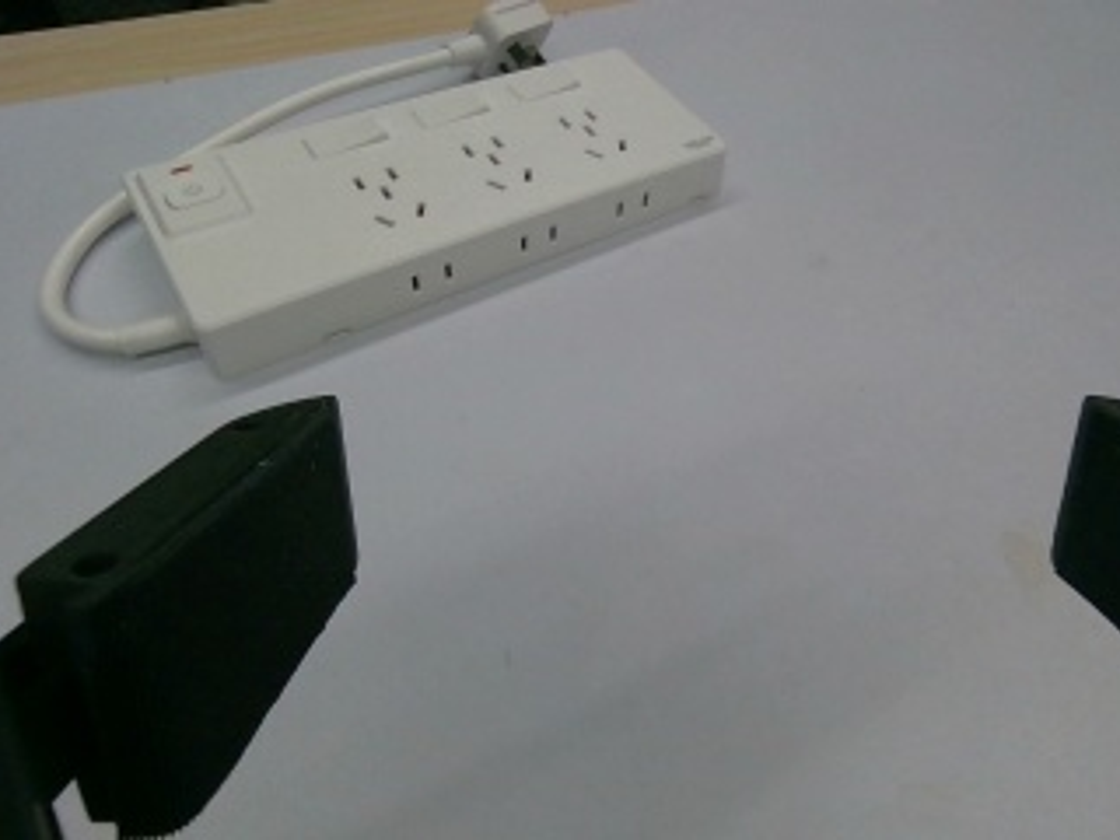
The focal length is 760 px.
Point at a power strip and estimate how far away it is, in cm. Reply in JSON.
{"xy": [323, 225], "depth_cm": 26.0}
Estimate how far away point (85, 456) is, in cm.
22.6
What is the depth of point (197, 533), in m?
0.066
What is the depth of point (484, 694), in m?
0.201
